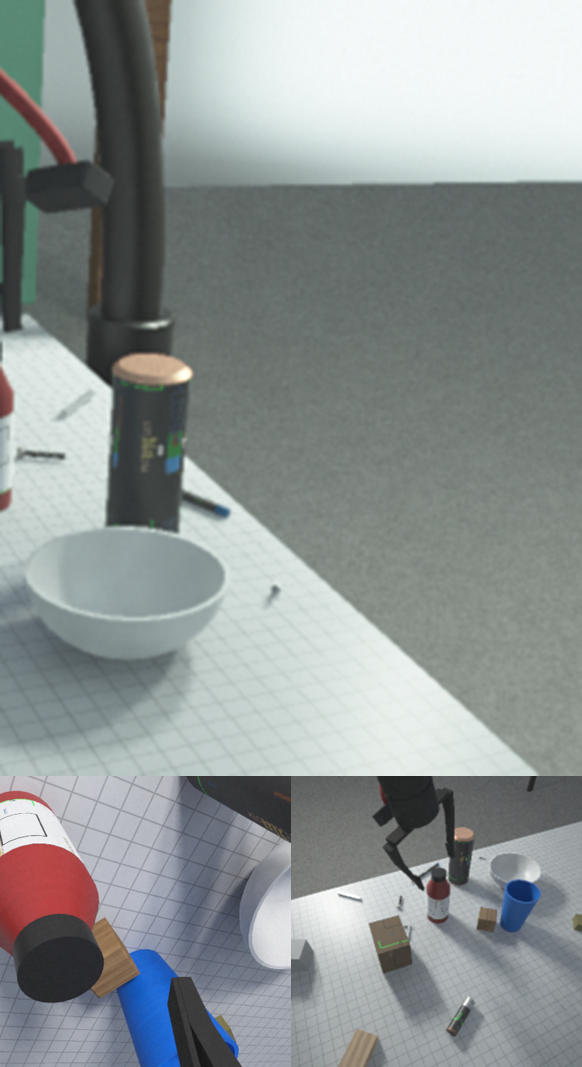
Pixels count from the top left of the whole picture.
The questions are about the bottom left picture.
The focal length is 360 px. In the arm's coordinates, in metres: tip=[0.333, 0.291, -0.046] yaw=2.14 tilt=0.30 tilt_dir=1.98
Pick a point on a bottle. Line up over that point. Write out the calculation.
Bottle: at (37, 897)
Going straight down, the gripper lands at: (40, 979)
Offset right in the image: about 0.004 m
Offset up in the image: about 0.019 m
Image right, in the arm's axes = (cos(yaw), sin(yaw)) = (cos(2.14), sin(2.14)) = (-0.539, 0.842)
Image up, in the arm's axes = (-sin(yaw), cos(yaw)) = (-0.842, -0.539)
Move = offset right * image right + offset up * image up = 0.004 * (-0.539, 0.842) + 0.019 * (-0.842, -0.539) = (-0.018, -0.007) m
Goal = tip + move = (0.333, 0.291) + (-0.018, -0.007) = (0.315, 0.284) m
Distance to move = sqrt((-0.018)^2 + (-0.007)^2) = 0.019 m
Lined up to begin with (within 0.02 m)? 0.019 < 0.02, so yes
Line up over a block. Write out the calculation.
Block: at (113, 959)
Going straight down, the gripper lands at: (40, 979)
Offset right in the image: about 0.059 m
Offset up in the image: about -0.082 m, after correcting for the viewing angle (in raw pixels, the point is above the landing spot)
Image right, in the arm's axes = (cos(yaw), sin(yaw)) = (cos(2.14), sin(2.14)) = (-0.539, 0.842)
Image up, in the arm's axes = (-sin(yaw), cos(yaw)) = (-0.842, -0.539)
Move = offset right * image right + offset up * image up = 0.059 * (-0.539, 0.842) + (-0.082) * (-0.842, -0.539) = (0.037, 0.094) m
Goal = tip + move = (0.333, 0.291) + (0.037, 0.094) = (0.370, 0.385) m
Distance to move = sqrt(0.037^2 + 0.094^2) = 0.101 m
Lined up to begin with (within 0.02 m)? 0.101 >= 0.02, so no
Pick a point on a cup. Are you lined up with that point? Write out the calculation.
Cup: at (153, 1011)
Going straight down, the gripper lands at: (40, 979)
Offset right in the image: about 0.080 m
Offset up in the image: about -0.111 m
Image right, in the arm's axes = (cos(yaw), sin(yaw)) = (cos(2.14), sin(2.14)) = (-0.539, 0.842)
Image up, in the arm's axes = (-sin(yaw), cos(yaw)) = (-0.842, -0.539)
Move = offset right * image right + offset up * image up = 0.080 * (-0.539, 0.842) + (-0.111) * (-0.842, -0.539) = (0.050, 0.127) m
Goal = tip + move = (0.333, 0.291) + (0.050, 0.127) = (0.383, 0.418) m
Distance to move = sqrt(0.050^2 + 0.127^2) = 0.136 m
Lined up (within 0.02 m)? 0.136 >= 0.02, so no
